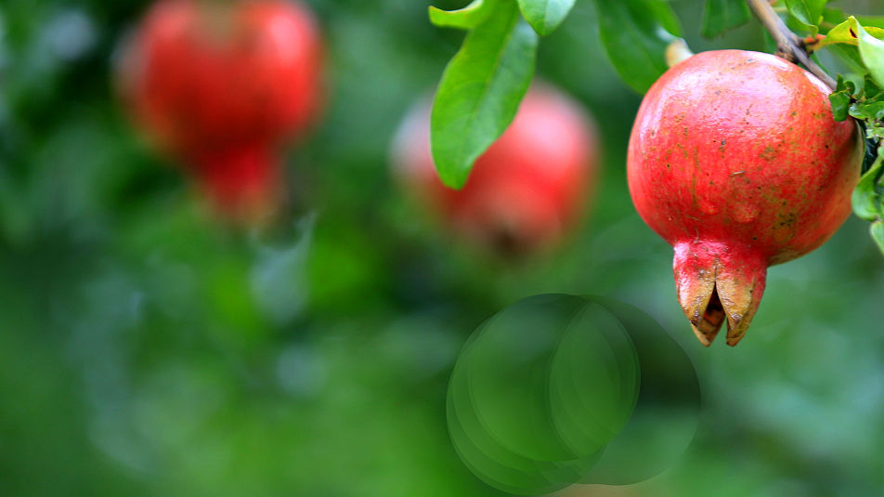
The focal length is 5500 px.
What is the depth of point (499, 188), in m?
2.700
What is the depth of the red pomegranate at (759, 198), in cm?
167.1
